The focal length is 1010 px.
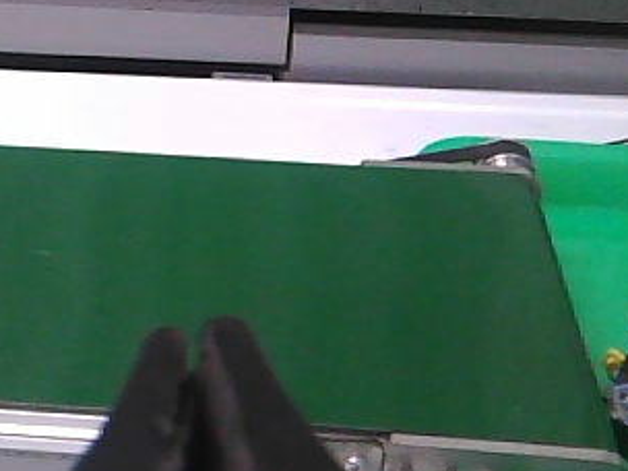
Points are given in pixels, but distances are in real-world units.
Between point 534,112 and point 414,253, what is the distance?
0.822ft

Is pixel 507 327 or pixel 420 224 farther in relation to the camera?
pixel 420 224

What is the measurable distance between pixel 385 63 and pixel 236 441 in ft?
1.92

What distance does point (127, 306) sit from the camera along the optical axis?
0.39 metres

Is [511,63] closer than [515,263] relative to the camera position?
No

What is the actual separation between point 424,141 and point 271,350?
0.27 meters

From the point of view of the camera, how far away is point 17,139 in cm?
58.5

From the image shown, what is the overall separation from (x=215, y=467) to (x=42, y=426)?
0.937 feet

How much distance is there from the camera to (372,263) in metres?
0.42

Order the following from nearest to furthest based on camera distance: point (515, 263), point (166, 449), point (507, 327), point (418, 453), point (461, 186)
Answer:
point (166, 449) < point (418, 453) < point (507, 327) < point (515, 263) < point (461, 186)

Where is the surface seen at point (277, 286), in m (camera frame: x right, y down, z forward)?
(-0.015, 0.020, 0.407)

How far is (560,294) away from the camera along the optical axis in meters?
0.42

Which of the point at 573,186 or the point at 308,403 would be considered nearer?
the point at 308,403

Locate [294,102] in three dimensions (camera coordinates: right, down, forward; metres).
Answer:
(-0.012, -0.084, 0.637)

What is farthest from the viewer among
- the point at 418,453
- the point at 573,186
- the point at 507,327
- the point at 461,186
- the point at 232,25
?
the point at 232,25

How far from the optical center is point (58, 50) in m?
0.65

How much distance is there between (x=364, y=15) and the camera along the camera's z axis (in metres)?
0.64

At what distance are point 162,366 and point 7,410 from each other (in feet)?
0.90

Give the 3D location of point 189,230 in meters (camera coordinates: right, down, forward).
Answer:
(-0.053, -0.002, 0.428)

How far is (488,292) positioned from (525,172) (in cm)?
8.5

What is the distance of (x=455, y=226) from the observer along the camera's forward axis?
44.2 cm

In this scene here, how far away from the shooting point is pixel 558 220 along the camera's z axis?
0.56 metres

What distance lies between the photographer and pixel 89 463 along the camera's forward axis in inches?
3.35
